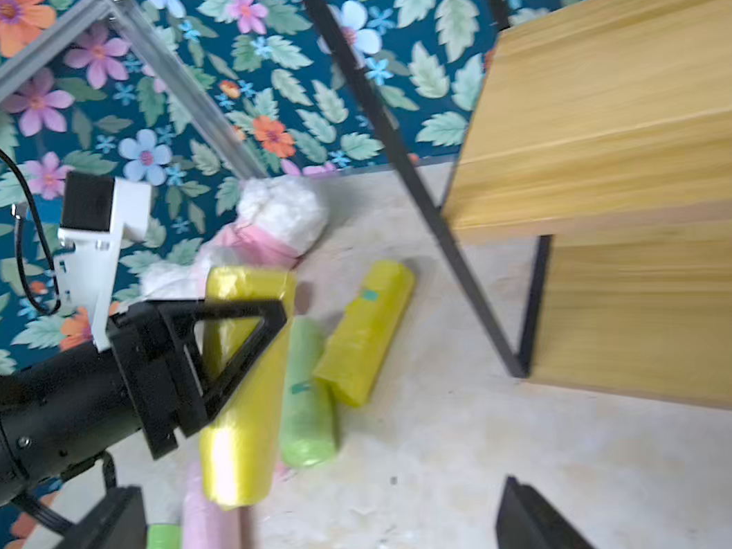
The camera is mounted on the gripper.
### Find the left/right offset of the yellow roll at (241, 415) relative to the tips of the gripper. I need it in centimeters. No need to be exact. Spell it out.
Left by four centimetres

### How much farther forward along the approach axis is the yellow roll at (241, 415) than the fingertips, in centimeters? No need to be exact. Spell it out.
Thirteen centimetres

